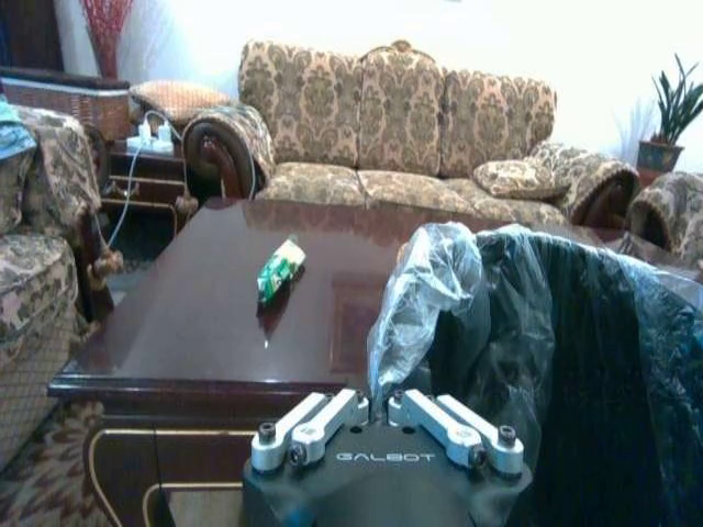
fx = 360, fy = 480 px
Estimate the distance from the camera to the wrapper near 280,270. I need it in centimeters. The camera is 76.6 centimetres from the wrapper near 280,270.
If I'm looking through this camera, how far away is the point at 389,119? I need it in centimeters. It's about 223.3 centimetres away.
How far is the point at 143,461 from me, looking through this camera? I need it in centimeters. I'd say 63.1 centimetres.
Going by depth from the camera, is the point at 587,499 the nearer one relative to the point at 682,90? yes
